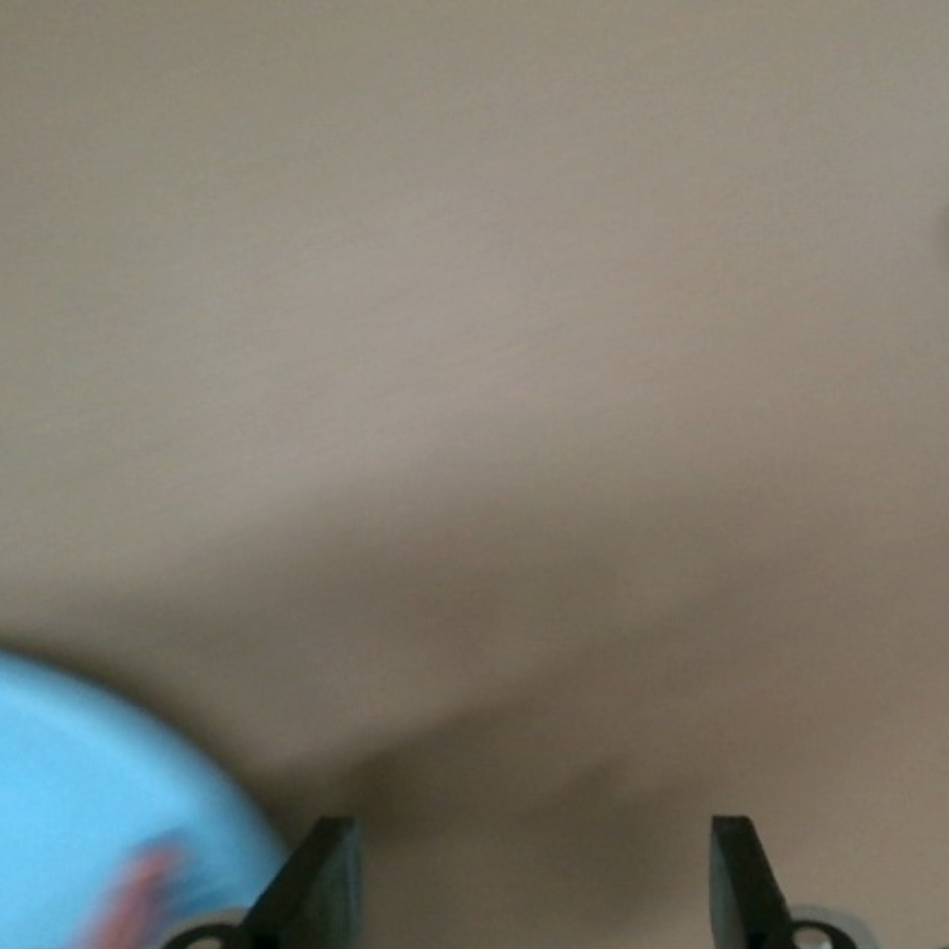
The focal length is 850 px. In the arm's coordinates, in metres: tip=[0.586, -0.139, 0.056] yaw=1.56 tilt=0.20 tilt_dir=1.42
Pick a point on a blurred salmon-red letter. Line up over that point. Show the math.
Blurred salmon-red letter: pixel (142, 904)
Spot straight below the gripper: (501, 739)
Error right in the image ≈ -0.089 m
Error up in the image ≈ -0.029 m
Image right, in the arm's axes = (cos(yaw), sin(yaw)) = (cos(1.56), sin(1.56)) = (0.011, 1.000)
Image up, in the arm's axes = (-sin(yaw), cos(yaw)) = (-1.000, 0.011)
Move = error right × image right + error up × image up = -0.089 × (0.011, 1.000) + (-0.029) × (-1.000, 0.011) = (0.028, -0.089) m
Goal = tip + move = (0.586, -0.139) + (0.028, -0.089) = (0.614, -0.228) m
Distance to move = √(0.028² + (-0.089)²) = 0.093 m
Lined up before the move (within 0.02 m)? 0.093 ≥ 0.02, so no
